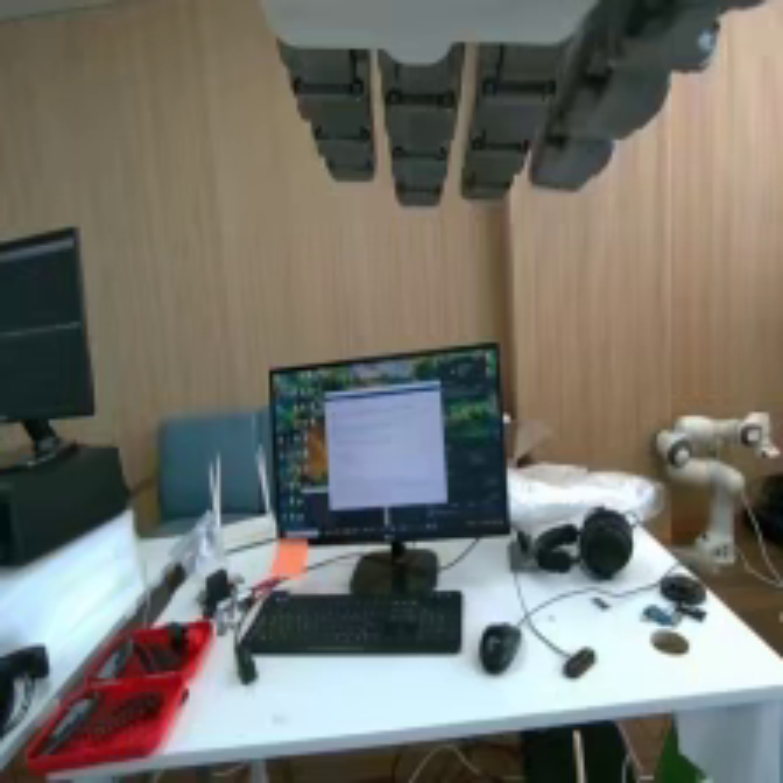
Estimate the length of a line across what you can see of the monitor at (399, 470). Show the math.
True size ≈ 52.4 cm
Edges: (278, 480), (501, 462)
Size in the image = √((501 - 278)² + (480 - 462)²) = 224 px
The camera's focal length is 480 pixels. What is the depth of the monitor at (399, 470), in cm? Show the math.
Depth = focal length · true size / size in the image = 480 · 52.4 / 224 = 112.3 cm
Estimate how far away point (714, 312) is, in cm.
262.9
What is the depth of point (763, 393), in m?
2.68
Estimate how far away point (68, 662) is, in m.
1.01
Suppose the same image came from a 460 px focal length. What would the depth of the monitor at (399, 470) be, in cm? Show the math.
Depth = focal length · true size / size in the image = 460 · 52.4 / 224 = 107.6 cm
